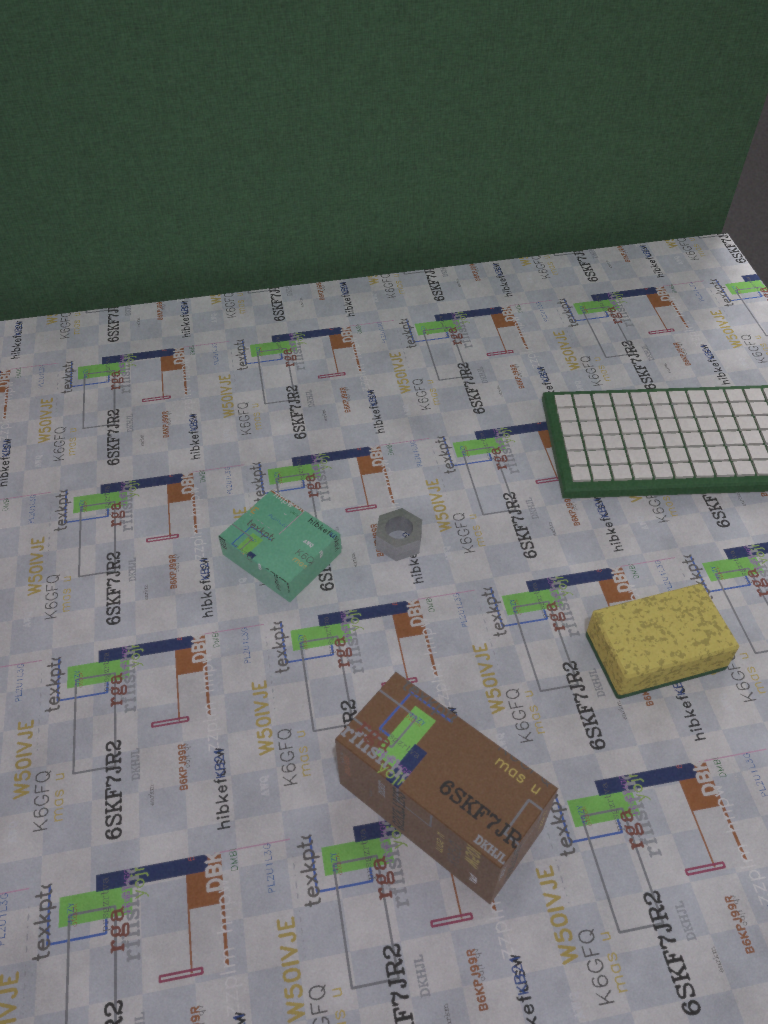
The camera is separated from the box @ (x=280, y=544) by 76.9 cm.
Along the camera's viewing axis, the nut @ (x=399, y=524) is 80.7 cm out.
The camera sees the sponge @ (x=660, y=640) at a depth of 69.9 cm.
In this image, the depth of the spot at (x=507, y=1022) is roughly 57.0 cm.
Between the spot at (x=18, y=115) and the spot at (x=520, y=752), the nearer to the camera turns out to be the spot at (x=520, y=752).
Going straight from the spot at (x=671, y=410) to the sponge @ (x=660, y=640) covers 27.8 cm.
